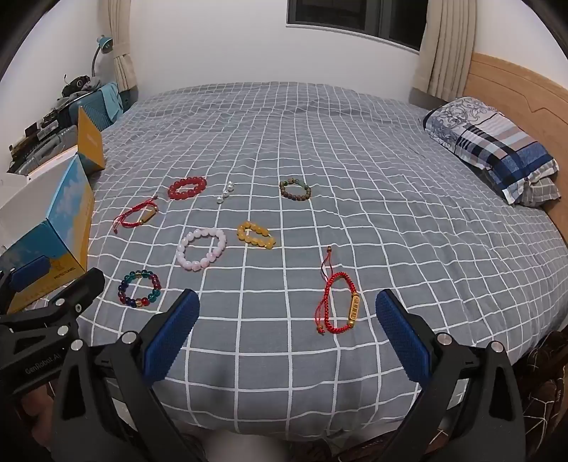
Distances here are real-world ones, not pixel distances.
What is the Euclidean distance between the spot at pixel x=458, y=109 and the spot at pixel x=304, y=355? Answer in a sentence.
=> A straight line from the spot at pixel x=458, y=109 to the spot at pixel x=304, y=355 would be 42.8 inches long.
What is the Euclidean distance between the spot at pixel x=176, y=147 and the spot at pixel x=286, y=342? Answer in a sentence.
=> A straight line from the spot at pixel x=176, y=147 to the spot at pixel x=286, y=342 would be 22.9 inches long.
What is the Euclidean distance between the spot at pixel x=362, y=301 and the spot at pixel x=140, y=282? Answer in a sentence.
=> A straight line from the spot at pixel x=362, y=301 to the spot at pixel x=140, y=282 would be 11.1 inches long.
